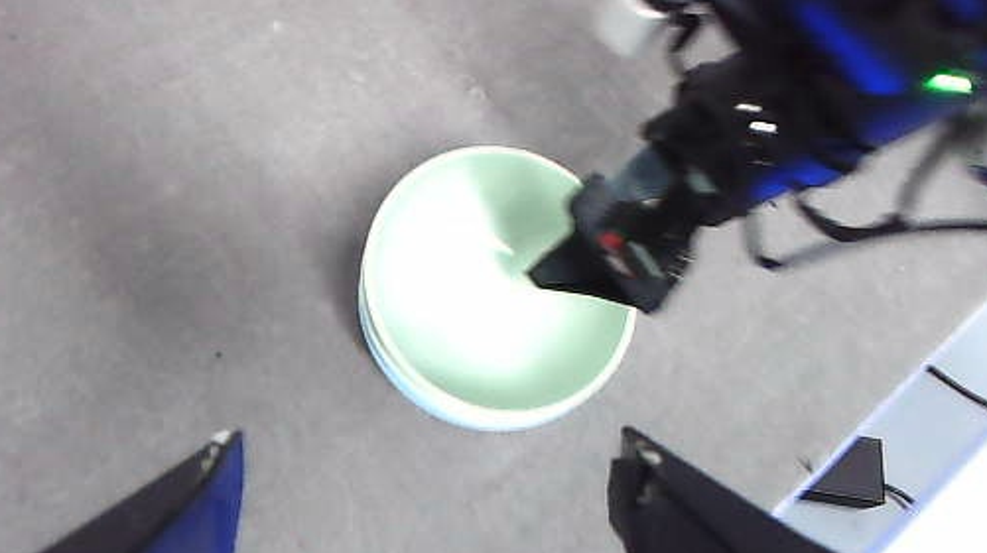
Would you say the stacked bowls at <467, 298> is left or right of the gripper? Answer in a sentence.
With the gripper as reference, the stacked bowls at <467, 298> sits to the right.
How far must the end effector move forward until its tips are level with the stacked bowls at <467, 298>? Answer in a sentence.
Looking down the gripper's axis, the fingertips are behind the stacked bowls at <467, 298> by 35 centimetres.
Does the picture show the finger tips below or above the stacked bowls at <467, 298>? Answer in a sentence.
The finger tips appear below the stacked bowls at <467, 298> in the picture.
